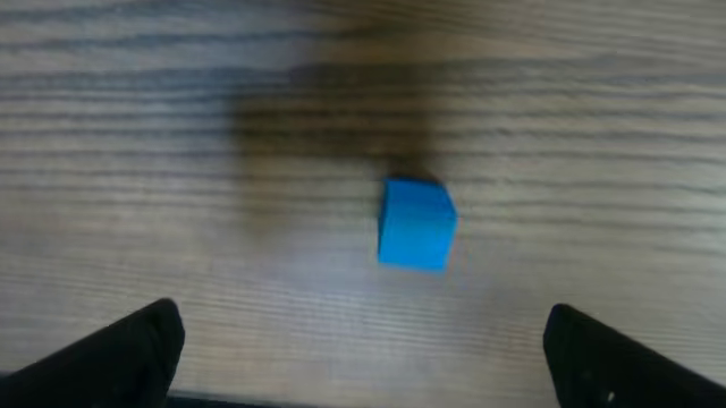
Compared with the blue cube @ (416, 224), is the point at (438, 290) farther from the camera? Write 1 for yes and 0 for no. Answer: 1
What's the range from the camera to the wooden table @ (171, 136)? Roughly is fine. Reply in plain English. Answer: Estimated at 151mm.
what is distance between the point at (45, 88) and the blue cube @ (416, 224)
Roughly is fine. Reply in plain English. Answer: Looks like 153mm.
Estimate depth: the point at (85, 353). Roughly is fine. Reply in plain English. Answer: I'd say 71mm.
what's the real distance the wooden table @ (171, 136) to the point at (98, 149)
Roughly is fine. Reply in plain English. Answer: About 33mm.
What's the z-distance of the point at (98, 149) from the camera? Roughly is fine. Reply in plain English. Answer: The point at (98, 149) sits about 154mm away.
